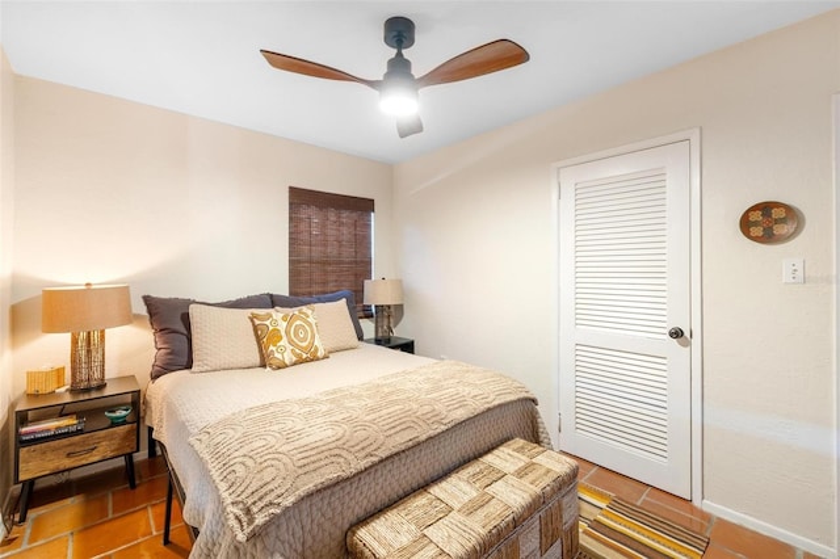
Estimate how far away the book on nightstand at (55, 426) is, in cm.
202.2
